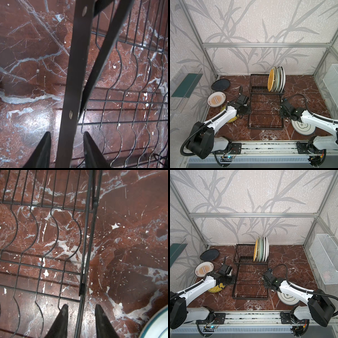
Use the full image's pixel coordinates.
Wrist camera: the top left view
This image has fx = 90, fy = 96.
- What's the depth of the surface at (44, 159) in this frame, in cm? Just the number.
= 7
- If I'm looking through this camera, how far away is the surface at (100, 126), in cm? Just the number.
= 19
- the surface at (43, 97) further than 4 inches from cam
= yes
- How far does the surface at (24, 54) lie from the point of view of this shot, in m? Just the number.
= 0.12
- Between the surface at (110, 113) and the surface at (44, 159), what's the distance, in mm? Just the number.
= 156
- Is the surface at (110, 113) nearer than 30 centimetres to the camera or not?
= yes
